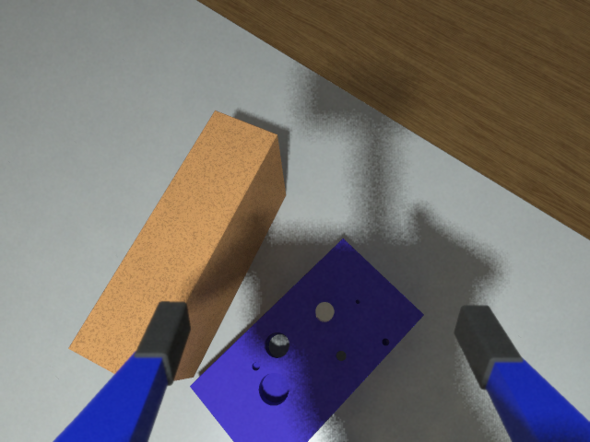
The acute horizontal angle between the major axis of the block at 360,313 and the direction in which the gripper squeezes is 45 degrees.
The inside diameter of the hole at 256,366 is 7 mm.
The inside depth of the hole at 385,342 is 12 mm.
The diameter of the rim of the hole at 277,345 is 23 mm.
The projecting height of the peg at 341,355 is 7 mm.
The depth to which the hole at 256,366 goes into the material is 8 mm.
